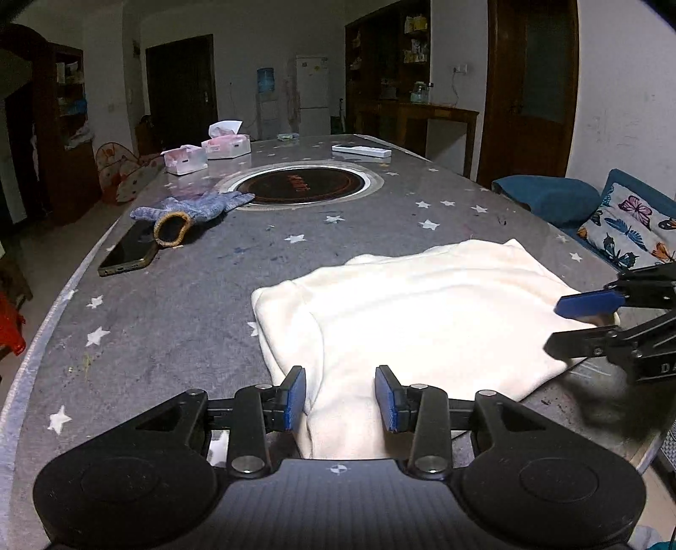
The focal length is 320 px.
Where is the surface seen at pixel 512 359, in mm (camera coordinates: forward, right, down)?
(168, 105, 38)

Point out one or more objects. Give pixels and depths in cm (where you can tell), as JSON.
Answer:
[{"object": "round dark inset plate", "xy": [302, 186], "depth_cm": 52.6}, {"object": "cream garment", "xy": [422, 304], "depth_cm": 20.4}, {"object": "phone", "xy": [126, 249], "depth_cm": 32.6}, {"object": "blue knitted glove", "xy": [198, 209]}, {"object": "tabletop", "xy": [169, 321], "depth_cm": 23.3}]

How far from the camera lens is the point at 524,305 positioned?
212 millimetres

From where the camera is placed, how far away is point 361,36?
3.288m

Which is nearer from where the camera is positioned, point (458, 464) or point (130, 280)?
point (458, 464)

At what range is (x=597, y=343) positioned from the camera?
0.460ft

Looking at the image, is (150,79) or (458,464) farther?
(150,79)

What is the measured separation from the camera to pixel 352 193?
48.7 centimetres

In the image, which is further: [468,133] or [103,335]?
[468,133]

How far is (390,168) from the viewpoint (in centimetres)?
62.1

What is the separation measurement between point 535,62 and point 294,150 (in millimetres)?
2132

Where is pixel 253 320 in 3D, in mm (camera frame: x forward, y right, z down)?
(235, -67, 17)

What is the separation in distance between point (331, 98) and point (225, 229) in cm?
471.1

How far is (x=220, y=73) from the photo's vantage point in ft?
11.536

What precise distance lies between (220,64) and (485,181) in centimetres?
401.3

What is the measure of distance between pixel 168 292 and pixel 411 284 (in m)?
0.219

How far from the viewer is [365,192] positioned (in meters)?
0.484

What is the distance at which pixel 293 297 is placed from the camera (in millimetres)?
213
